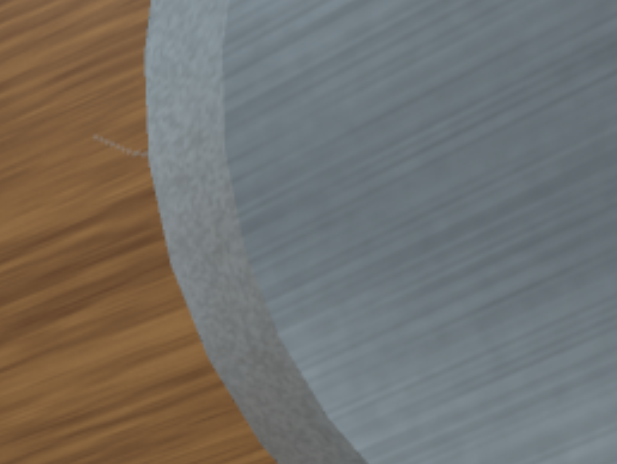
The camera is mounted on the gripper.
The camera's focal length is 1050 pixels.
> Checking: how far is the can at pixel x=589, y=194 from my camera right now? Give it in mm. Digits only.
42
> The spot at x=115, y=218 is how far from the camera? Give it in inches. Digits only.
7.0
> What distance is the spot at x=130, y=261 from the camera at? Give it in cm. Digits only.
17.9
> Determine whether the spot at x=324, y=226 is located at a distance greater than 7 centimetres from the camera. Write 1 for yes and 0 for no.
0
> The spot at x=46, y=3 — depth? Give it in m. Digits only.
0.177
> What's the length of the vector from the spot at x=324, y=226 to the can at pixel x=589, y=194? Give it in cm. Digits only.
1.0
